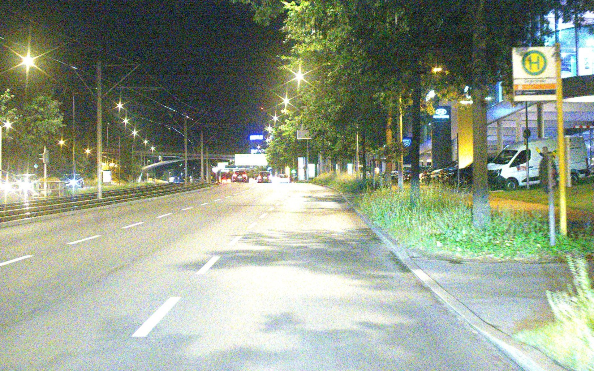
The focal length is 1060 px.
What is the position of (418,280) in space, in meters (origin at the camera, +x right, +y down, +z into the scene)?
(1.78, 1.42, 15.37)

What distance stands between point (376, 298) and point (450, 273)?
3172mm

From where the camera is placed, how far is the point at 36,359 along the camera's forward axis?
342 inches

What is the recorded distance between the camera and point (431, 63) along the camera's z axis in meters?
31.6

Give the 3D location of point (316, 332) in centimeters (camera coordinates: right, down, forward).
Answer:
(21, 145, 1025)

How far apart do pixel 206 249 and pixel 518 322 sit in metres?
10.7

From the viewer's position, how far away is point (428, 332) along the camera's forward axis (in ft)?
34.0

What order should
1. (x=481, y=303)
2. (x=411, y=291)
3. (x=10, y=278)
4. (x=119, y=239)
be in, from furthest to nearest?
(x=119, y=239), (x=10, y=278), (x=411, y=291), (x=481, y=303)

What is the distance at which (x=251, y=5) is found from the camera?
21.0 meters

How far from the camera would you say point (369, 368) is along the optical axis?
8.31 meters

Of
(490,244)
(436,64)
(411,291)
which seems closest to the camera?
(411,291)

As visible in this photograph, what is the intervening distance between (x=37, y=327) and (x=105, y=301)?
6.59 feet

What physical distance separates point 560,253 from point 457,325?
5935 millimetres

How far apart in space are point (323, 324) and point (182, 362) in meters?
2.56

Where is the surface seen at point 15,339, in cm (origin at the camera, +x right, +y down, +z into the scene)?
(-253, 142, 962)

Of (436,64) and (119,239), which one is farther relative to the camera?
(436,64)

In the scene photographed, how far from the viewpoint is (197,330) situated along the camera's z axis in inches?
410

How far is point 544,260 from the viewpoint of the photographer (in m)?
16.3

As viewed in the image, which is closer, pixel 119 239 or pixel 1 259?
pixel 1 259

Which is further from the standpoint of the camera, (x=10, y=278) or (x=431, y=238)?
(x=431, y=238)

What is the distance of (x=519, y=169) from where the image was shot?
53.6m

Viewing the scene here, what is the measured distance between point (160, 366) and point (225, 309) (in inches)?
136

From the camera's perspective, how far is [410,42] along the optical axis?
28.0 m
